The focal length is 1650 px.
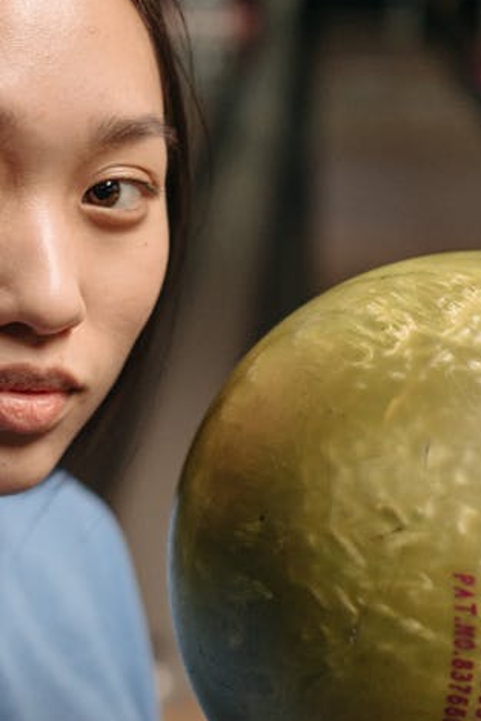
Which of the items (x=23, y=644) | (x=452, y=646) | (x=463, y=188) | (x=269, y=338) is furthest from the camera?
(x=463, y=188)

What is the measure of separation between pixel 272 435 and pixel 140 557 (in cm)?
245

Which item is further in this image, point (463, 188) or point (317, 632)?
point (463, 188)

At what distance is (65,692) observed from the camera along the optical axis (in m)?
0.92

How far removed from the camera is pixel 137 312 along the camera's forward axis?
2.61 ft

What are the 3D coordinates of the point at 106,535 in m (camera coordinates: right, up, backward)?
(-0.09, -0.12, -1.09)

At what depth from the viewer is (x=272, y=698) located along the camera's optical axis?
70 cm

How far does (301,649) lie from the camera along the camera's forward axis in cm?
68

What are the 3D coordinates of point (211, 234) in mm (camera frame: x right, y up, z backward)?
(-104, 441, -5798)

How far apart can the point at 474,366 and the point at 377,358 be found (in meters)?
0.04

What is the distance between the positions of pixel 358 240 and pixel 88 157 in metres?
5.16

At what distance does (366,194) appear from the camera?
21.9ft

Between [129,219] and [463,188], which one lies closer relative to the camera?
[129,219]

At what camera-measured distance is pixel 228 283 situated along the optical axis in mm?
5160

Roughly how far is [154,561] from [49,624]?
2.17 meters

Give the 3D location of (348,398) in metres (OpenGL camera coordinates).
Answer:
(0.04, -0.02, -0.70)

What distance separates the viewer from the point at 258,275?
17.2 ft

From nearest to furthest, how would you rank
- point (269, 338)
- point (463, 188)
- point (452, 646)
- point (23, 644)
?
point (452, 646), point (269, 338), point (23, 644), point (463, 188)

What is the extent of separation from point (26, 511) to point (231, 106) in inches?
297

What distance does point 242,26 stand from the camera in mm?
10535

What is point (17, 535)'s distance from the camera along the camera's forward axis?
0.99 meters

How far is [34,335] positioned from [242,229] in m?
5.22

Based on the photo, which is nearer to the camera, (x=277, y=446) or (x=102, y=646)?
(x=277, y=446)
